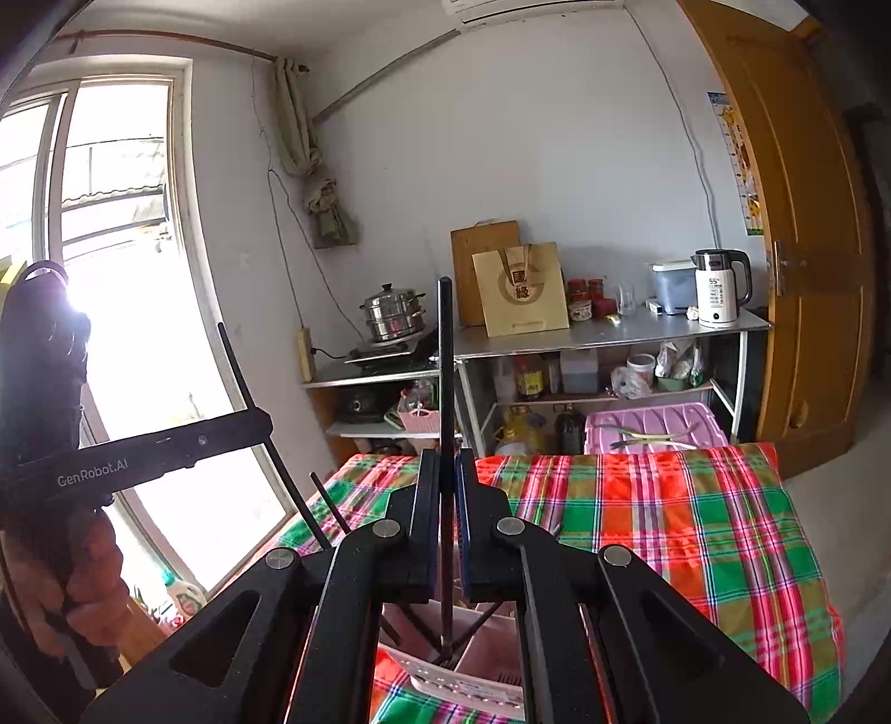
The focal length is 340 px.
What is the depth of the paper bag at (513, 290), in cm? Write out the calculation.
True span ≈ 30.6 cm
Endpoints: (480, 295), (563, 284)
Span in the image = √((563 − 480)² + (295 − 284)²) = 84 px
Distance from the camera = focal length × true span / span in the image = 340 × 30.6 / 84 = 123.9 cm
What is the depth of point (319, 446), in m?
1.519
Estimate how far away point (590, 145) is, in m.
1.103
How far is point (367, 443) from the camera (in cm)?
166.9
